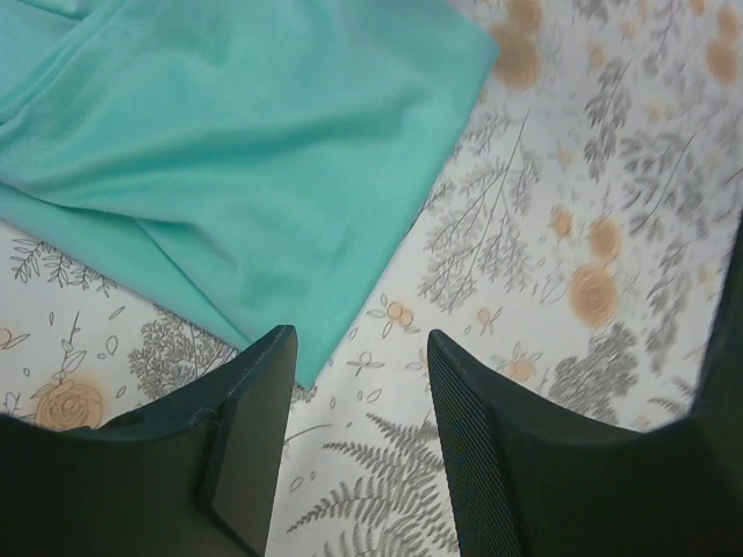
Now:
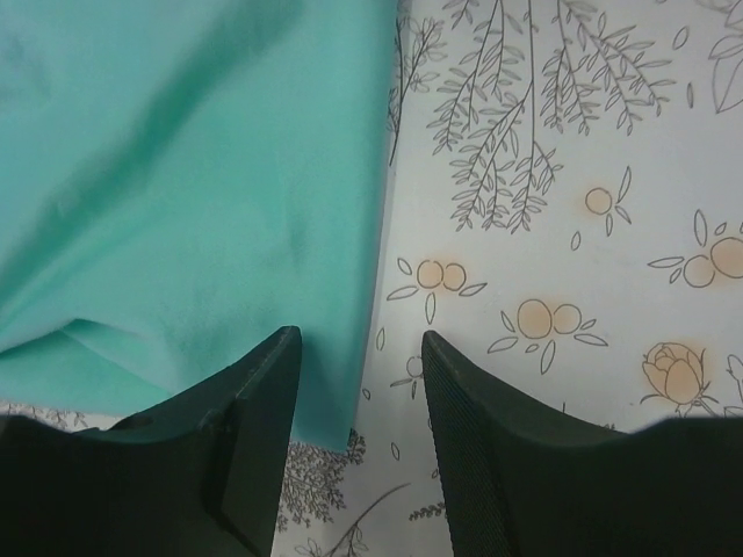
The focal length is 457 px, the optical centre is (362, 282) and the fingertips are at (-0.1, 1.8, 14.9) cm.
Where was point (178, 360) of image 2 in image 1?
[245, 286]
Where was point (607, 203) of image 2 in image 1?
[486, 319]
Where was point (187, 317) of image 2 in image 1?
[264, 262]
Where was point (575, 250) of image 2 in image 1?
[465, 334]
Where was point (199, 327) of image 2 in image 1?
[268, 271]
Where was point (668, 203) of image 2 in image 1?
[509, 332]
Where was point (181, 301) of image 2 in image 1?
[263, 250]
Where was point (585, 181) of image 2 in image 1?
[482, 303]
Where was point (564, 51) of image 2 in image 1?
[498, 238]
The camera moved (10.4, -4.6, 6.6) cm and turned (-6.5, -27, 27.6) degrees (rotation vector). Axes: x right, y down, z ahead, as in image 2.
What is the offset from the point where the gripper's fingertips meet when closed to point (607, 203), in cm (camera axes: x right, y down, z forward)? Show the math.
Match in image 1: (486, 319)
Lens distortion: small
Corrected for the turn = (486, 319) rotated by (6.5, 27, -27.6) degrees = (758, 128)
Parallax in x = 758 - 607 = 151 px
Pixels from centre = 758 - 362 = 396 px
Depth = (focal length * move right - pixels from centre * move ahead) / parallax = (457 * 10.4 - 396 * 6.6) / 151 = (4752.8 - 2613.6) / 151 = 2139.2 / 151 = 14.2 cm
Right of the camera = (x - centre x) * depth / focal length = (607 - 362) * 14.2 / 457 = 7.6 cm
Down from the camera = (y - centre y) * depth / focal length = (203 - 282) * 14.2 / 457 = -2.5 cm
Offset = (right, down, depth) - fingertips = (7.6, -2.5, 14.2) - (-0.1, 1.8, 14.9) = (7.7, -4.3, -0.7) cm
Between the fingers? no
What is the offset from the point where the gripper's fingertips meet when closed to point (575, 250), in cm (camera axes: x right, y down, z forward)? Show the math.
Match in image 1: (465, 334)
Lens distortion: small
Corrected for the turn = (465, 334) rotated by (6.5, 27, -27.6) degrees = (735, 160)
Parallax in x = 735 - 575 = 160 px
Pixels from centre = 735 - 362 = 373 px
Depth = (focal length * move right - pixels from centre * move ahead) / parallax = (457 * 10.4 - 373 * 6.6) / 160 = (4752.8 - 2461.8) / 160 = 2291 / 160 = 14.3 cm
Right of the camera = (x - centre x) * depth / focal length = (575 - 362) * 14.3 / 457 = 6.7 cm
Down from the camera = (y - centre y) * depth / focal length = (250 - 282) * 14.3 / 457 = -1.0 cm
Offset = (right, down, depth) - fingertips = (6.7, -1.0, 14.3) - (-0.1, 1.8, 14.9) = (6.8, -2.8, -0.6) cm
Between the fingers? no
